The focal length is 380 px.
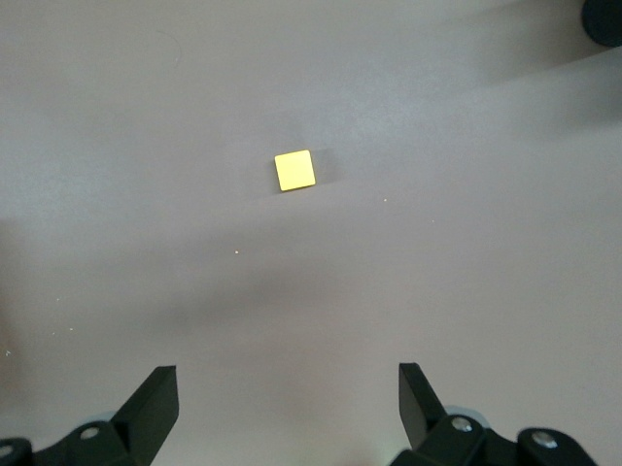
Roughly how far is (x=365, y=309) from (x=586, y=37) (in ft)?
1.687

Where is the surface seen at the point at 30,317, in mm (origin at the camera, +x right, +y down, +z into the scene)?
(-478, 141, 630)

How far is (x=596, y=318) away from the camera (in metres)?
0.610

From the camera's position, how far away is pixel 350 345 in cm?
62.7

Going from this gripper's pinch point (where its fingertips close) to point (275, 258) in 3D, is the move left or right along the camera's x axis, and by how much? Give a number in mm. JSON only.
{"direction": "left", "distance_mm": 50}

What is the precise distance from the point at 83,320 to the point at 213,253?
25.6 cm

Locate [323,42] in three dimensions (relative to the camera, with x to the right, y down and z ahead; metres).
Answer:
(0.014, -0.280, 0.543)

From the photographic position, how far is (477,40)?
21.20 inches

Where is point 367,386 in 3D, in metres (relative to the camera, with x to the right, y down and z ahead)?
(0.093, 0.261, 0.640)

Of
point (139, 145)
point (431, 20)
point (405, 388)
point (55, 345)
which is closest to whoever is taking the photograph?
point (405, 388)

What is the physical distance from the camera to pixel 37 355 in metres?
0.642

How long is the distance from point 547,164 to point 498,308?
0.238m

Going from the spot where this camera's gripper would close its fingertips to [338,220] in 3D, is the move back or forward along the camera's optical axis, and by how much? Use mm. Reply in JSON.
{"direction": "forward", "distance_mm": 426}

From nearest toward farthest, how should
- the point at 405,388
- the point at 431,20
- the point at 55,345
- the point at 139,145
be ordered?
the point at 405,388 < the point at 431,20 < the point at 139,145 < the point at 55,345

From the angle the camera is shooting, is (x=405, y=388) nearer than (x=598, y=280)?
Yes

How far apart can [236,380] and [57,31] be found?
60.7 centimetres

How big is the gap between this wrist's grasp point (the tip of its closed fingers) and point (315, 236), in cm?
43.6

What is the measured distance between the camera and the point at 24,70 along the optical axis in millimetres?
558

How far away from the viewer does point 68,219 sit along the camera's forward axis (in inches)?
23.54

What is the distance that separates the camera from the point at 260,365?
0.637 m

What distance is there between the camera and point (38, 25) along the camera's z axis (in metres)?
0.546

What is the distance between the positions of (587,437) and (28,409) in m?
0.983

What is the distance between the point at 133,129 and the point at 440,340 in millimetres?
593

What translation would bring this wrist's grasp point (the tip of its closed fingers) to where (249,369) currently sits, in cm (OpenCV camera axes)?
(-9.8, 17.0, 47.5)

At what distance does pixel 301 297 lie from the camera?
2.014 ft

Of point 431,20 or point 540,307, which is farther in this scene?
point 540,307
